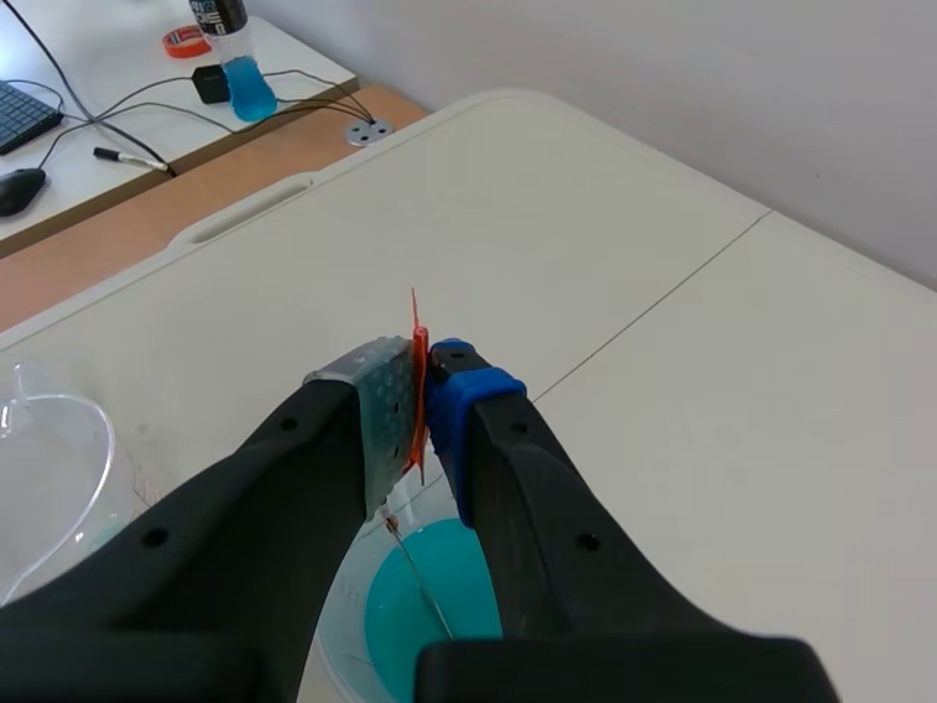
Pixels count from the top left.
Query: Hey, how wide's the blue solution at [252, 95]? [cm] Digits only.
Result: 5.7
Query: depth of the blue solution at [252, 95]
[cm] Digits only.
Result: 88.6
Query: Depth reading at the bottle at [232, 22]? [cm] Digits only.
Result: 79.2
